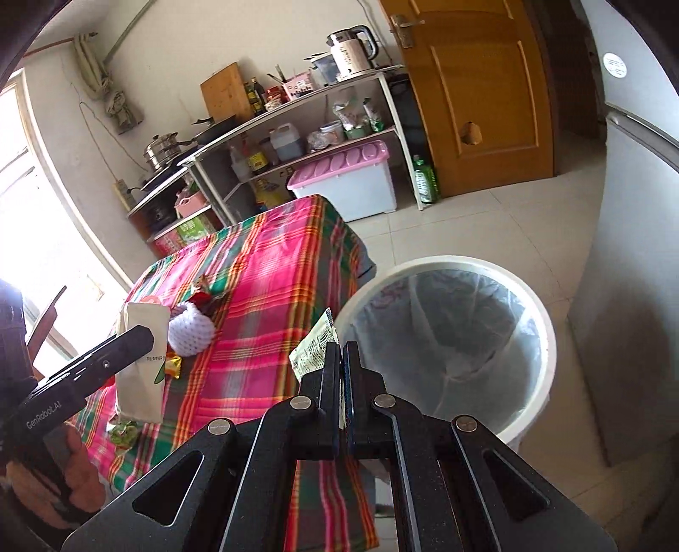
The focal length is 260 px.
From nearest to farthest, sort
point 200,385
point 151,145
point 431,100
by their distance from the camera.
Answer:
point 200,385
point 431,100
point 151,145

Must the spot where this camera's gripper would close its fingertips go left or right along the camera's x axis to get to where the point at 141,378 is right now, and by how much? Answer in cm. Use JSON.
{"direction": "left", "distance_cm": 12.9}

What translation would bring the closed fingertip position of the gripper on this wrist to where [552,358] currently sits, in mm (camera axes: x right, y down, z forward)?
(196, 30, 44)

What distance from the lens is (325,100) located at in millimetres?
1265

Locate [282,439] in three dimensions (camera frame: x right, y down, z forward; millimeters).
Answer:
(-15, 41, 60)

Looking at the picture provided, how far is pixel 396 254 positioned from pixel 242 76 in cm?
140.2

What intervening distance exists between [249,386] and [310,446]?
0.19 m

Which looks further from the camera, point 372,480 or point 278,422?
point 372,480

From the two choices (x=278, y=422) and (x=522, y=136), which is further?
(x=522, y=136)

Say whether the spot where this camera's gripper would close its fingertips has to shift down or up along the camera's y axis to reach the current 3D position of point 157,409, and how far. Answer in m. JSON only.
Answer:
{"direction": "down", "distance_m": 0.045}

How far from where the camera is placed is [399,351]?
0.37 meters

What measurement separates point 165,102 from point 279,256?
6.164 feet

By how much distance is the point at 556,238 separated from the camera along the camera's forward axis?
80.1cm

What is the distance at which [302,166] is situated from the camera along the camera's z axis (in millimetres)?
1436

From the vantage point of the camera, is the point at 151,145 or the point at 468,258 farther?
the point at 151,145

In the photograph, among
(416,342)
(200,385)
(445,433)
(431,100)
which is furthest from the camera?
(431,100)

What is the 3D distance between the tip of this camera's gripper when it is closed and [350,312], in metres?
0.18

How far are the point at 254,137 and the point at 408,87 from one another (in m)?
0.94

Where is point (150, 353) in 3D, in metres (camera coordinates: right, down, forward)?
(-0.124, 0.045, 0.136)

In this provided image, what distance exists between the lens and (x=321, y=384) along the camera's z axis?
3.69 inches

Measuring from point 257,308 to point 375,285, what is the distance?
0.487 ft

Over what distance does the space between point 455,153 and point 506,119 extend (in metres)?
0.36

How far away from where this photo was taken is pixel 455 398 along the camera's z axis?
0.36 m

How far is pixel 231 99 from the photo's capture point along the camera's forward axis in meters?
1.19

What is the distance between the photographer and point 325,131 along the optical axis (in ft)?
4.13

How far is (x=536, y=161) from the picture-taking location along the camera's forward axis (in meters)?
1.01

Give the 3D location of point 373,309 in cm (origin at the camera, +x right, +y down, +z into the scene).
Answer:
(4.5, 3.1, 33.1)
